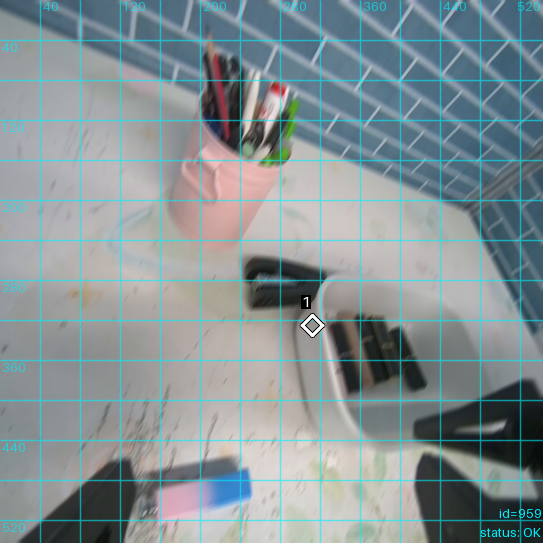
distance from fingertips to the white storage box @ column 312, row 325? 0.200 meters
